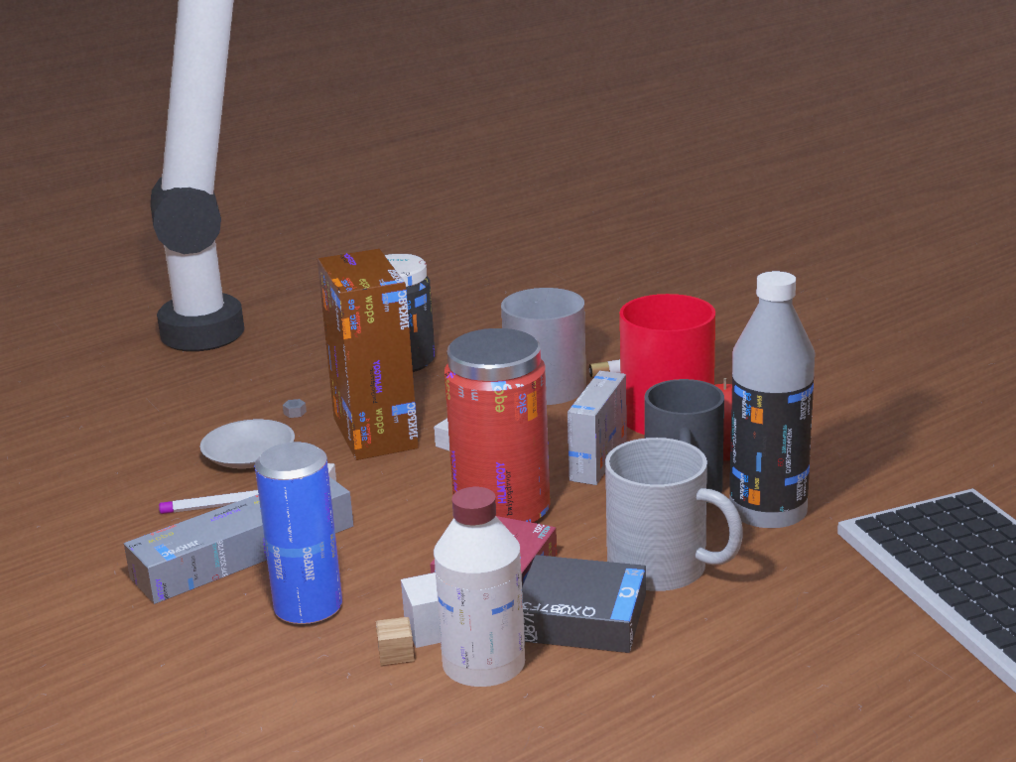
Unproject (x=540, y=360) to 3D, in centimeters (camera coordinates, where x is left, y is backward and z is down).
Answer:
(-2.6, -122.4, -1.6)

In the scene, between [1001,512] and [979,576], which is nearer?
[979,576]

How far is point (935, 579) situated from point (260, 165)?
1.353m

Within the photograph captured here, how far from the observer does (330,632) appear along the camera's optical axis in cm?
114.0

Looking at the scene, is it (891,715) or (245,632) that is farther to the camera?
(245,632)

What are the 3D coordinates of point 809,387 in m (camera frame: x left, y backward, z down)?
(-0.240, -1.204, 0.005)

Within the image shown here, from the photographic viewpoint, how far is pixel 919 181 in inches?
79.46

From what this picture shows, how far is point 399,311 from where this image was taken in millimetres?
1335

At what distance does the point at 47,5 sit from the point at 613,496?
2.612m

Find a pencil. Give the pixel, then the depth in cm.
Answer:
(203,502), 131.1 cm

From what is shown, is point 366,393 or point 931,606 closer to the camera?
point 931,606

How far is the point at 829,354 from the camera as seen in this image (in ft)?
5.061

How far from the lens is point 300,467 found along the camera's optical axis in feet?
3.595

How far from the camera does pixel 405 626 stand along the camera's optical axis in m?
1.100

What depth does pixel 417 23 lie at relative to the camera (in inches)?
118.79

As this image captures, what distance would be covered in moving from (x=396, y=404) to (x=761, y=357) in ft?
1.164

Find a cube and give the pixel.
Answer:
(395, 641)

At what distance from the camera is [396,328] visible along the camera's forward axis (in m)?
1.341

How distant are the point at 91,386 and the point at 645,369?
580 mm
